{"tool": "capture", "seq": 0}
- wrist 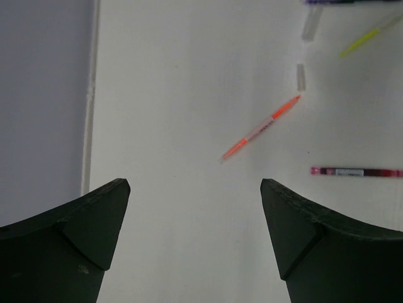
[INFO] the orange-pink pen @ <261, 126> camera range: 34 centimeters
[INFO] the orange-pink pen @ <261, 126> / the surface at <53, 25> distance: 40 centimeters
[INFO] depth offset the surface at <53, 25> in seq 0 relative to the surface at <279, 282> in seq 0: 9 centimeters
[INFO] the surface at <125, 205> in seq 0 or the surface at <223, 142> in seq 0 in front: the surface at <125, 205> in seq 0
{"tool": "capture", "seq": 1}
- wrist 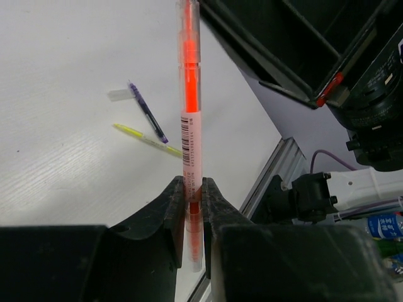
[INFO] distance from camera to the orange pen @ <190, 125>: 11 centimeters
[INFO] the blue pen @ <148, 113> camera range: 41 centimeters
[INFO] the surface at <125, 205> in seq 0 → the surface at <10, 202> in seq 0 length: 36 centimeters
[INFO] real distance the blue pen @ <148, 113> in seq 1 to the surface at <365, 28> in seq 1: 34 centimeters
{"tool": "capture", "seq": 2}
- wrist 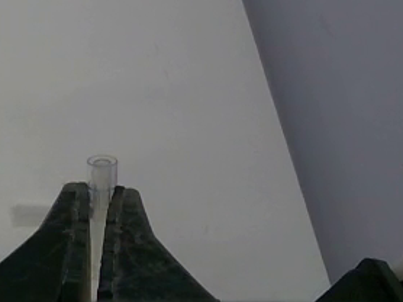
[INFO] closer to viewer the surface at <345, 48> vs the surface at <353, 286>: the surface at <353, 286>
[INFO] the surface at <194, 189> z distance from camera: 58 centimeters
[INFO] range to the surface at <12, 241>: 40 centimeters
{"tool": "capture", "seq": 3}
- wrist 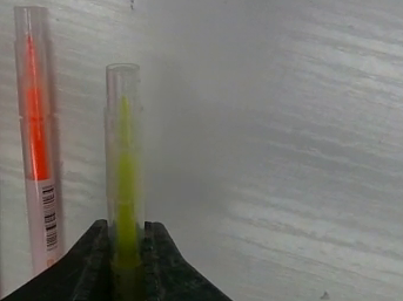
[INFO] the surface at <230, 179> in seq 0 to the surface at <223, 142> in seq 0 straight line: 6 centimeters
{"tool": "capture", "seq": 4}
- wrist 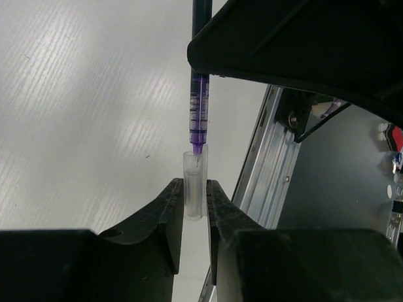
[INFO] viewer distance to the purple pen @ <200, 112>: 13 centimeters
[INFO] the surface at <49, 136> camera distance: 24 centimeters
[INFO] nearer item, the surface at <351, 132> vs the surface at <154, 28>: the surface at <154, 28>
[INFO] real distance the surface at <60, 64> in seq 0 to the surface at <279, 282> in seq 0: 51 centimeters
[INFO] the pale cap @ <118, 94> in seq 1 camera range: 39 centimeters
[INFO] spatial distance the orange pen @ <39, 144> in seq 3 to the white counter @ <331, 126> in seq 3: 9 centimeters
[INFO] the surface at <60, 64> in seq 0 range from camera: 45 centimeters
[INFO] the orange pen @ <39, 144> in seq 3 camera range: 14 centimeters
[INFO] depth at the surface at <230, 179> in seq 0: 37 centimeters
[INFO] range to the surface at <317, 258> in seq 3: 16 centimeters
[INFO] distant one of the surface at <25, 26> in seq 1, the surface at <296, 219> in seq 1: the surface at <296, 219> in seq 1
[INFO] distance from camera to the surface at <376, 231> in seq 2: 75 centimeters
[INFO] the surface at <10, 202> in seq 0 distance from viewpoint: 39 centimeters
